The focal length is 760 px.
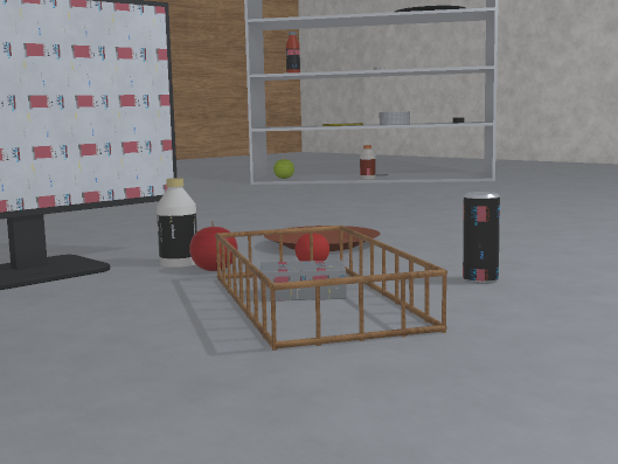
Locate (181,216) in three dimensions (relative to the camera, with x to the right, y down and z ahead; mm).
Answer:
(-221, -26, 1310)

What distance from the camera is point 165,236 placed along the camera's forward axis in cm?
131.7

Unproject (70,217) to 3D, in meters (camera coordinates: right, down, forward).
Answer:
(-0.639, -0.038, 2.016)

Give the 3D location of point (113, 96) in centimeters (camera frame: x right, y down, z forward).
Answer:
(-35.2, -24.5, 135.9)

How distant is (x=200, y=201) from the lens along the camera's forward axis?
91.71 inches

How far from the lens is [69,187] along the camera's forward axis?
4.319ft

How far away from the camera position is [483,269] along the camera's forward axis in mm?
1136

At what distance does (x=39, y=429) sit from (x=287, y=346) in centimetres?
29.5

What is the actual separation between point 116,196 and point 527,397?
0.91m

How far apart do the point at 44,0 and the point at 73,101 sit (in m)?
0.17

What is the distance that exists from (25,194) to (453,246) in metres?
0.79

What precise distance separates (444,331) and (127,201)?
0.73m

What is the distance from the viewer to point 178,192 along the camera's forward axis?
1319 millimetres

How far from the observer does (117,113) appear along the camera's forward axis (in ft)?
4.49

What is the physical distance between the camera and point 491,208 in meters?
1.12

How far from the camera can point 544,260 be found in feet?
4.31

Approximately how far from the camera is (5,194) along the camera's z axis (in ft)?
4.06

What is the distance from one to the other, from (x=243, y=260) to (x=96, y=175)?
1.626 feet
